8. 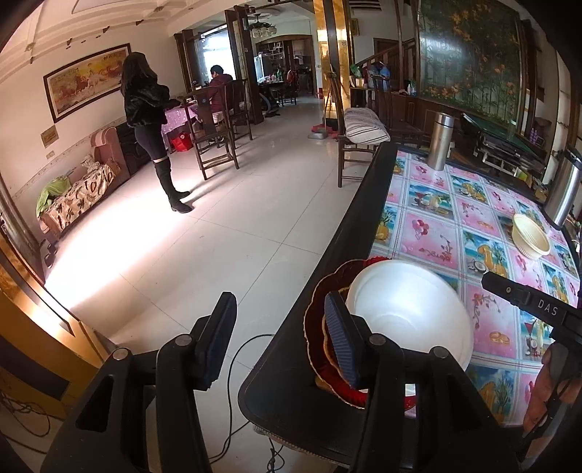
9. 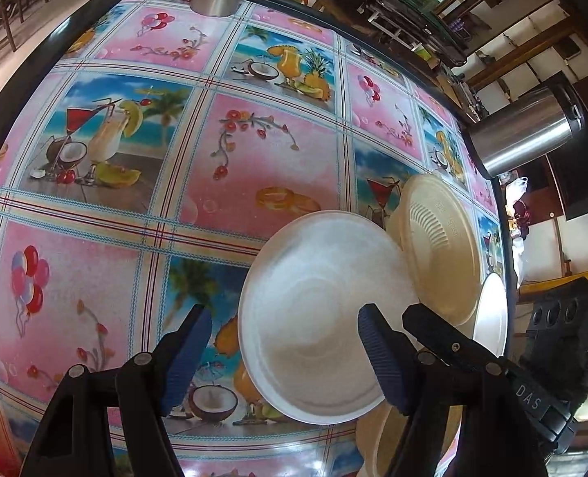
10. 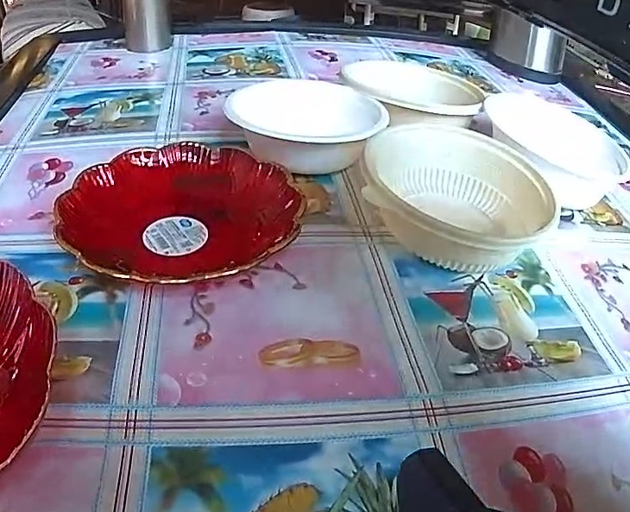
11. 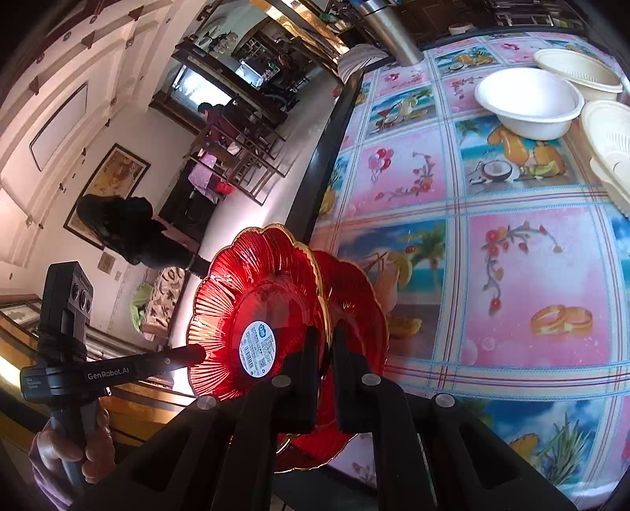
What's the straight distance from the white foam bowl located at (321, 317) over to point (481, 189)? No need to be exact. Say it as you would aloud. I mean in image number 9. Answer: forty-five centimetres
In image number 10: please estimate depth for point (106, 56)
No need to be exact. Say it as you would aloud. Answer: sixty-five centimetres
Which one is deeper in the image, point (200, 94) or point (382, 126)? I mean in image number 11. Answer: point (200, 94)
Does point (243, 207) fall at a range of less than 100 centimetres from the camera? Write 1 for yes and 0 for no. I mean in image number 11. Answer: 0
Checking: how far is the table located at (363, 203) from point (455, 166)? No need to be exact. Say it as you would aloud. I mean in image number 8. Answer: forty-eight centimetres
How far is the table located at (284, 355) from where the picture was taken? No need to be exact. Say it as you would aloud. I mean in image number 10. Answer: twenty-eight centimetres
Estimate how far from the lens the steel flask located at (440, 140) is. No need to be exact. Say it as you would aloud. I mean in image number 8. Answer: fifty centimetres
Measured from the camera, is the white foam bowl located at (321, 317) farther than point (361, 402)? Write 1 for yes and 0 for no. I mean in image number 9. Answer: 1
